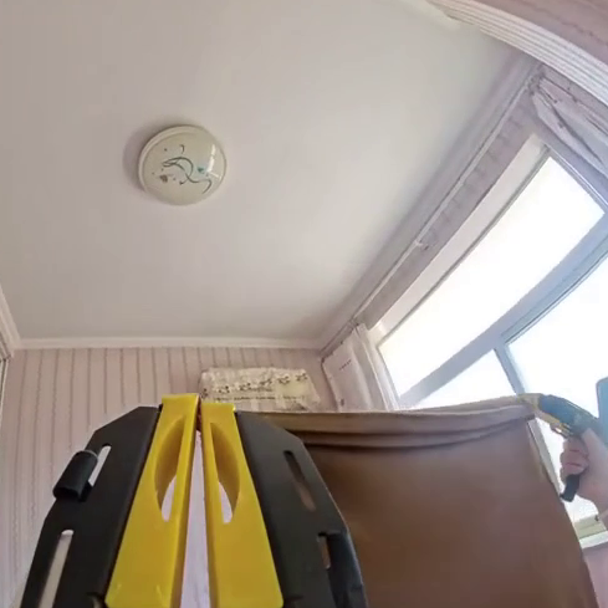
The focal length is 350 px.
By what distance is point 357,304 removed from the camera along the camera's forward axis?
3.252 meters

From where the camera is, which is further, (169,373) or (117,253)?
(169,373)

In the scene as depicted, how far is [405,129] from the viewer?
6.600ft

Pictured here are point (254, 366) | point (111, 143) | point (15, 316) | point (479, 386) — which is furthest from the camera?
point (254, 366)

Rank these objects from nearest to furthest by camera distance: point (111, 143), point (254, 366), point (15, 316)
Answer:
point (111, 143) < point (15, 316) < point (254, 366)

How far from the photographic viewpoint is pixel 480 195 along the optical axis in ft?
7.780

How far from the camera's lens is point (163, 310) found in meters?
2.497

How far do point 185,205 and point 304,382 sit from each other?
176.8cm

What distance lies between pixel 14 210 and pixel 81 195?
1.293 feet

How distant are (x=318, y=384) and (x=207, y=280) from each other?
147.4cm

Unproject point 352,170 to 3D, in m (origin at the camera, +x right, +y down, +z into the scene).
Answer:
(0.316, -0.803, 2.127)

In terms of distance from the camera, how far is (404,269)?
294.8 centimetres

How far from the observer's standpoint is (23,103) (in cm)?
114.3

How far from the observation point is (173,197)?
176.3cm

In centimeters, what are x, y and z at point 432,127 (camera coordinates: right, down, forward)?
(82.1, -109.4, 204.9)

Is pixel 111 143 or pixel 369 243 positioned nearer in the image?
pixel 111 143

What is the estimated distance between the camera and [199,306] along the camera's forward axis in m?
2.615

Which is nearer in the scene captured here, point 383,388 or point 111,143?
point 111,143

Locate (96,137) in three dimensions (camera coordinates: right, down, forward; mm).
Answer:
(-911, -862, 1427)

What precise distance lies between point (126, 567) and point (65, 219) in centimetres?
211.1

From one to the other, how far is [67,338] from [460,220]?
3097 millimetres

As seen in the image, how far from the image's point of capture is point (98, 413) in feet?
6.927

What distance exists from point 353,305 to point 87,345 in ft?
7.626
